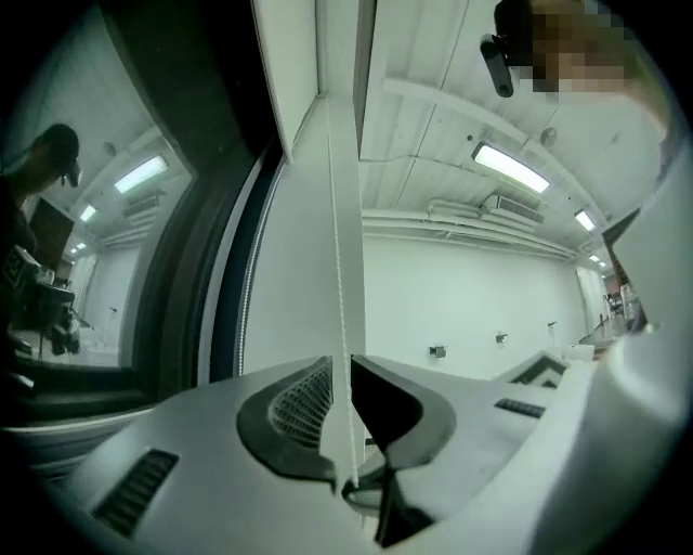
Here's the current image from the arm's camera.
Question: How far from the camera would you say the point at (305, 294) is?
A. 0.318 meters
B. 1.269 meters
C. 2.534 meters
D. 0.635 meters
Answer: A

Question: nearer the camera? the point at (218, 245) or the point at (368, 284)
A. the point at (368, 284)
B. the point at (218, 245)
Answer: B

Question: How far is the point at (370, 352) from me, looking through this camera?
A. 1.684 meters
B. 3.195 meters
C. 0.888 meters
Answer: A

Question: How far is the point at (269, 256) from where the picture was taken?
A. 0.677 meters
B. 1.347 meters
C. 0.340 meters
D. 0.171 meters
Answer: C

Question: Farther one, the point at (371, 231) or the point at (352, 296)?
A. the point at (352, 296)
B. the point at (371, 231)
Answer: B

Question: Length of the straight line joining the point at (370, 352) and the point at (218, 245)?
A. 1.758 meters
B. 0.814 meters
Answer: A

